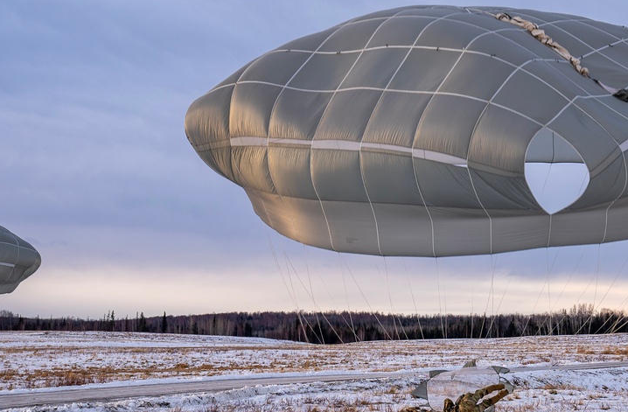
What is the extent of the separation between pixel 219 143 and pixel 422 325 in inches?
312

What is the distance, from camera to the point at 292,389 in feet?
77.4

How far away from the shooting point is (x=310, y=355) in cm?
5261

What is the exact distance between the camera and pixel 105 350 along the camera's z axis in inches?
2406

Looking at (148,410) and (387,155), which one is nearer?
(387,155)

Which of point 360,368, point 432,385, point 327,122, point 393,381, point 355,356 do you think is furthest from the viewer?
point 355,356

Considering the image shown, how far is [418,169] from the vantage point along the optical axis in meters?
15.6

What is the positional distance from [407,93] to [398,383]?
12229 millimetres

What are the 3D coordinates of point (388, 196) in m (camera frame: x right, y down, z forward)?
(1.65, -0.21, 16.47)

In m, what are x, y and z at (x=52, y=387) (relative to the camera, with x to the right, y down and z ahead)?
(-8.96, 6.26, 26.12)

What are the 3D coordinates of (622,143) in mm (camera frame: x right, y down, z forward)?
(6289, -1273, 15017)

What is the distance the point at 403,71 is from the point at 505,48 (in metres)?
2.31

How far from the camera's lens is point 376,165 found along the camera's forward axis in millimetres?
16137

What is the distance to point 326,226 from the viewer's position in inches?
721

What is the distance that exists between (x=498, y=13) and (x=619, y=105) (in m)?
5.08

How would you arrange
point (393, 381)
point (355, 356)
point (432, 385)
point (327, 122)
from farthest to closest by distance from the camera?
point (355, 356) > point (393, 381) > point (327, 122) > point (432, 385)

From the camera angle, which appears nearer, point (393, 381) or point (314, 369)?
point (393, 381)

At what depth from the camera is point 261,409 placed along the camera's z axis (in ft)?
60.2

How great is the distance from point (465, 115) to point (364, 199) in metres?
3.08

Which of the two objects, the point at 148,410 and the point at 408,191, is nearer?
the point at 408,191

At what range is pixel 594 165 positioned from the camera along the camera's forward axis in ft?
47.8

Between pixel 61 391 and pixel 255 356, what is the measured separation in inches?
1055

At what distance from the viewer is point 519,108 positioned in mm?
15080
